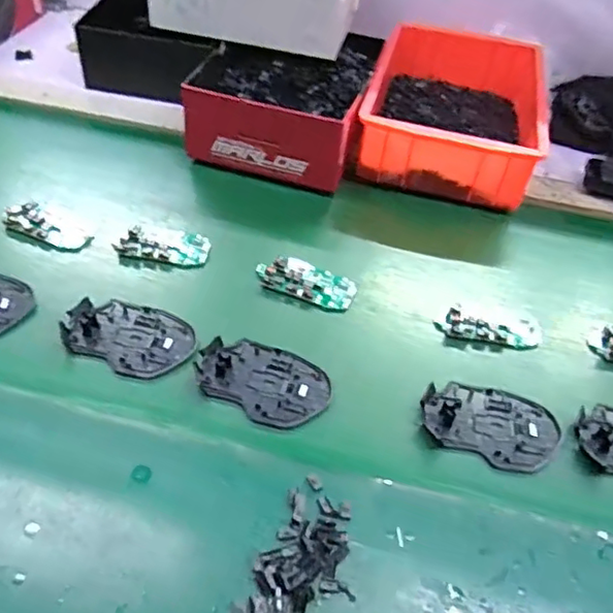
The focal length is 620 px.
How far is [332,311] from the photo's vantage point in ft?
1.969

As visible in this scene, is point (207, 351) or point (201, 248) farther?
point (201, 248)

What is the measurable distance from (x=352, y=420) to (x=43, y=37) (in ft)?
2.571

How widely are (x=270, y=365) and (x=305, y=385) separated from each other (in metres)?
0.037

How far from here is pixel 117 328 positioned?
22.07 inches

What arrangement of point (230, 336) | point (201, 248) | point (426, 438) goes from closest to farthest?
point (426, 438) < point (230, 336) < point (201, 248)

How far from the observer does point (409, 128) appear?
0.670m

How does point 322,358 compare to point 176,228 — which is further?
point 176,228

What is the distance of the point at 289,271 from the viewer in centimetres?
61.3

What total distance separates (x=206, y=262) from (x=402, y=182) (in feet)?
0.830

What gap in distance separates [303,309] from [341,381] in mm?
94

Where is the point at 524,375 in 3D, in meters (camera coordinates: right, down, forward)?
(0.199, 0.063, 0.564)

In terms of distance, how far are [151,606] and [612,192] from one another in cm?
65.2

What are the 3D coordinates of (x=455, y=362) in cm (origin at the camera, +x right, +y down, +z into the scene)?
(13.6, 5.1, 56.4)

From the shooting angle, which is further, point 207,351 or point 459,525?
point 207,351

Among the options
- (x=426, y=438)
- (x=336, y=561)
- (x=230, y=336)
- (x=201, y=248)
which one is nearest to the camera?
(x=336, y=561)

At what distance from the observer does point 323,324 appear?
587 mm

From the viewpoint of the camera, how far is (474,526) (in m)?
0.458

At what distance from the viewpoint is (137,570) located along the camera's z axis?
0.420 m

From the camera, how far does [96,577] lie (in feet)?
1.365

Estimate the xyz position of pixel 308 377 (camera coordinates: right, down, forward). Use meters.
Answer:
(0.001, 0.062, 0.539)

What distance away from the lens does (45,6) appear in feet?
3.212

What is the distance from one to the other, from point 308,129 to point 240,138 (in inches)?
3.14
